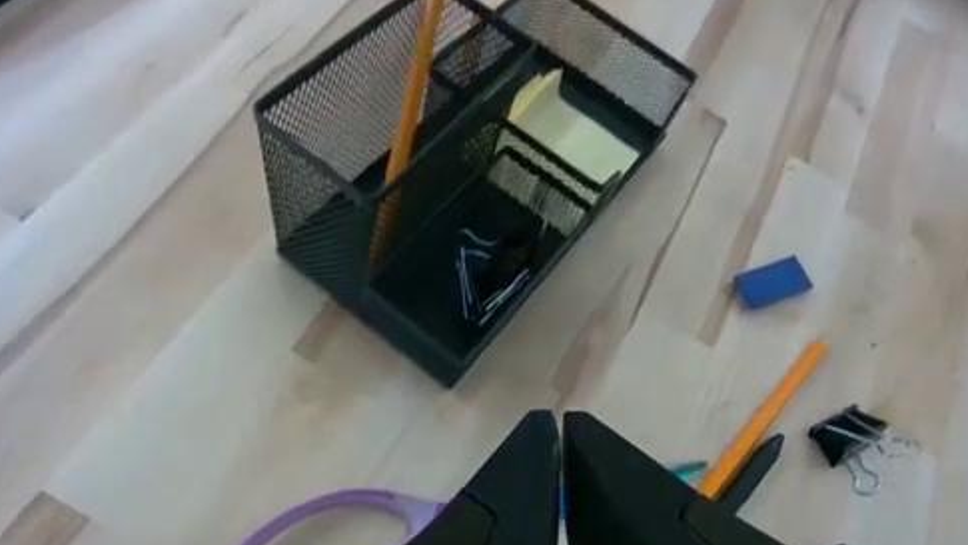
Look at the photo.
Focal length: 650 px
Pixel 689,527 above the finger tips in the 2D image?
No.
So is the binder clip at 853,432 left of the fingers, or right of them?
Right.
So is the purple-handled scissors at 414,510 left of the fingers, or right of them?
Left.
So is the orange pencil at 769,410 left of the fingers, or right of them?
Right.
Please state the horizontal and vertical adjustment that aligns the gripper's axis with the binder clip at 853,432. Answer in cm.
16.4 cm to the right, then 10.3 cm down.
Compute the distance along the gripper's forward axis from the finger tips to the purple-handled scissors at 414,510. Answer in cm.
About 13.0 cm.
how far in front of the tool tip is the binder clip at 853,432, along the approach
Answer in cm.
About 18.7 cm.
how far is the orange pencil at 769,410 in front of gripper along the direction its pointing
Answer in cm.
About 19.1 cm.
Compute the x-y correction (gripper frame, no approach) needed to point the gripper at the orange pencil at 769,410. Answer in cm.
12.2 cm to the right, then 9.3 cm down.
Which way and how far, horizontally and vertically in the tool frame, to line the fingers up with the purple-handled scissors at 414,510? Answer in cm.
4.7 cm to the left, then 10.8 cm down.
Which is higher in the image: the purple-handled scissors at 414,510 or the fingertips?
The fingertips.
